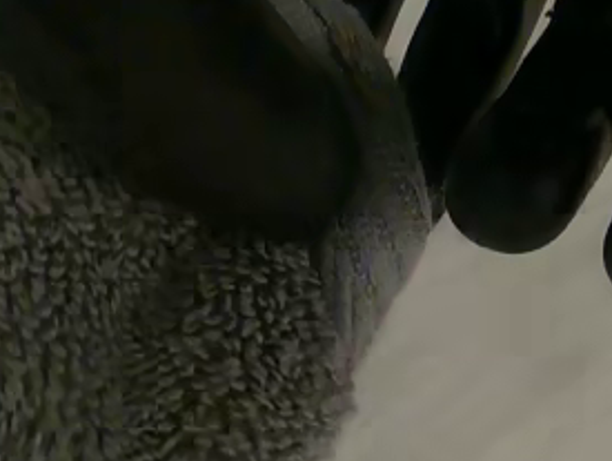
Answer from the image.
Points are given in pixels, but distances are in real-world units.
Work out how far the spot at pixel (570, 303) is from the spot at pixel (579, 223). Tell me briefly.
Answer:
It's about 5.5 cm.
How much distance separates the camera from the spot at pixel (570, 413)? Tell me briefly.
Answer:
Roughly 53.7 cm from the viewpoint.
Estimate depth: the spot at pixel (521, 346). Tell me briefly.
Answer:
The spot at pixel (521, 346) sits about 55.9 cm away.
